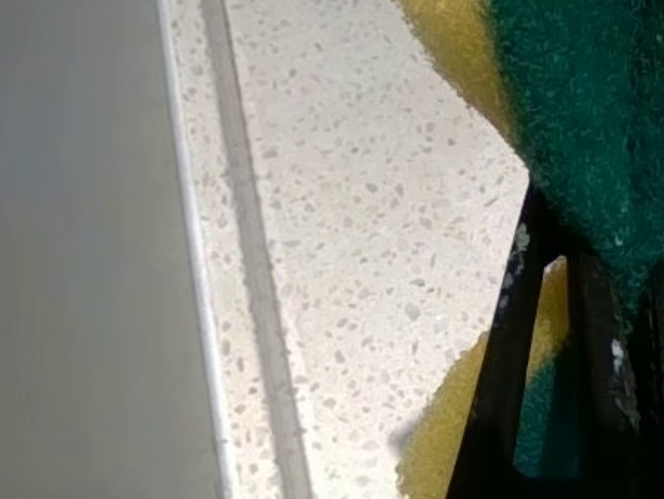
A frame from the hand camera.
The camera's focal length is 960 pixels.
[INFO] point (345, 113) depth value: 362 millimeters
[INFO] point (290, 256) distance from viewpoint: 338 millimeters
[INFO] distance from point (290, 256) to point (336, 252): 15 millimeters
[INFO] point (349, 250) observed depth: 336 millimeters
